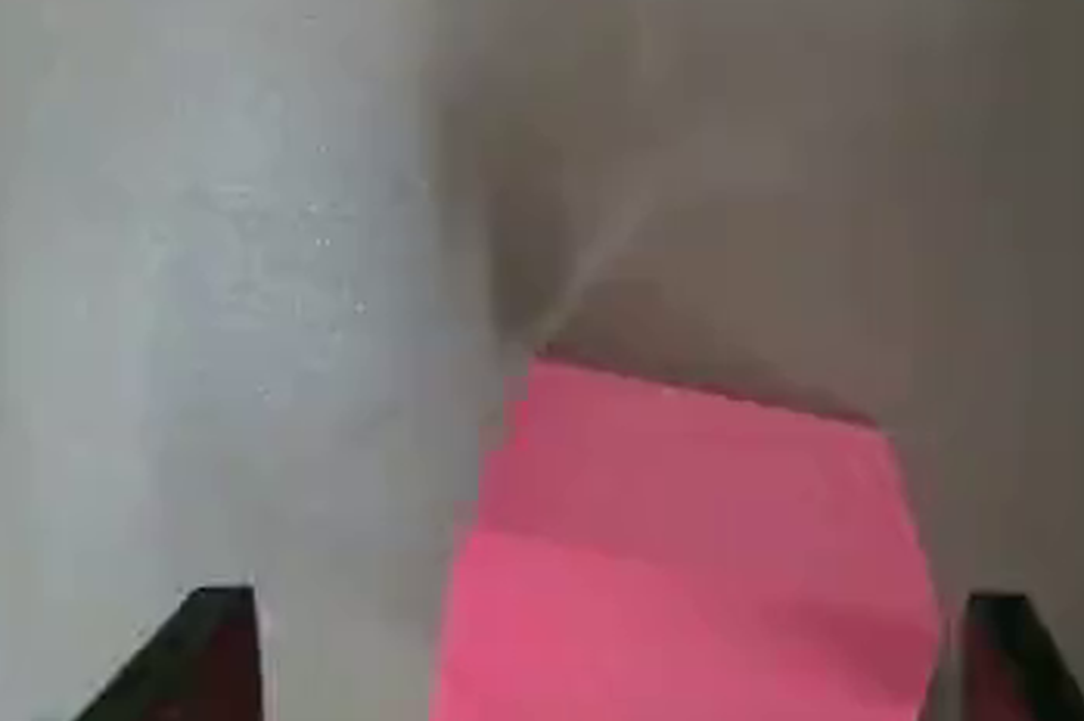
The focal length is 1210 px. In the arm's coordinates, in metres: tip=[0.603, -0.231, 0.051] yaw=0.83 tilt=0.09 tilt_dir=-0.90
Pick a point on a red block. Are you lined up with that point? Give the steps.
Red block: pixel (681, 654)
Where the gripper would land: (618, 610)
Offset right in the image ≈ 0.009 m
Offset up in the image ≈ 0.004 m
Image right, in the arm's axes = (cos(yaw), sin(yaw)) = (cos(0.83), sin(0.83)) = (0.675, 0.738)
Image up, in the arm's axes = (-sin(yaw), cos(yaw)) = (-0.738, 0.675)
Move = offset right × image right + offset up × image up = 0.009 × (0.675, 0.738) + 0.004 × (-0.738, 0.675) = (0.003, 0.009) m
New position = tip + move = (0.603, -0.231) + (0.003, 0.009) = (0.606, -0.222) m
Length of the move = √(0.003² + 0.009²) = 0.009 m
Lined up (within 0.02 m)? 0.009 < 0.02, so yes
